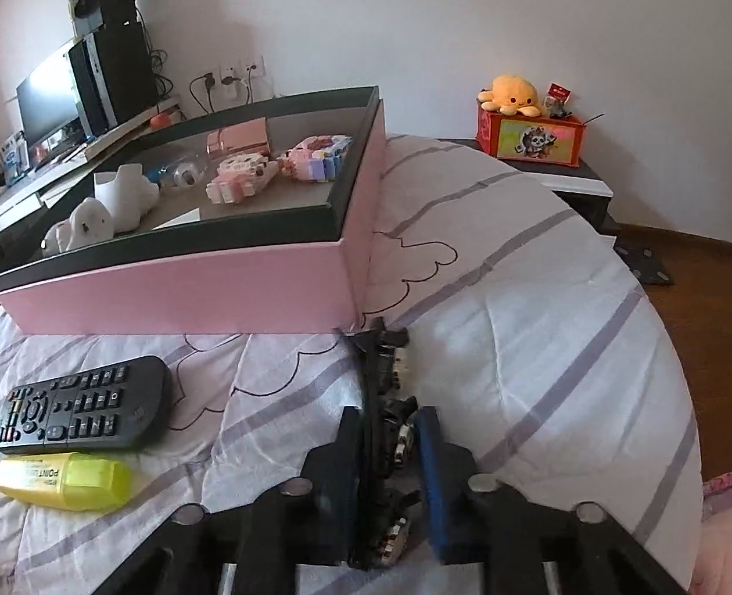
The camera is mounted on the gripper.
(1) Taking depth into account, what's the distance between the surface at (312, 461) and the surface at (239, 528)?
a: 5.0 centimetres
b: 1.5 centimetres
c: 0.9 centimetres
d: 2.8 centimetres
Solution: d: 2.8 centimetres
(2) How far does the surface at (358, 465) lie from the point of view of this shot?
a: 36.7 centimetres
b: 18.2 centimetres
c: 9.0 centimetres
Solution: c: 9.0 centimetres
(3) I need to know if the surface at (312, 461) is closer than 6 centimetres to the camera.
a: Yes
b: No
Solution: b: No
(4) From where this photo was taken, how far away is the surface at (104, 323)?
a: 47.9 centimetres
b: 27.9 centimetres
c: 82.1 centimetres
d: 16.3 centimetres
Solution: d: 16.3 centimetres
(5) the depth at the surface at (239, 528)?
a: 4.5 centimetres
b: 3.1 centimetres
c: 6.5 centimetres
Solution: c: 6.5 centimetres
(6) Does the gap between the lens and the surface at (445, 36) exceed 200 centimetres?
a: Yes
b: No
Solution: b: No
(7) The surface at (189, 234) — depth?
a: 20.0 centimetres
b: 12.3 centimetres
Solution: b: 12.3 centimetres
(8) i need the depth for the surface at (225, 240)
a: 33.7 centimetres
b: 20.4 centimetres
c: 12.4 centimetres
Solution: c: 12.4 centimetres
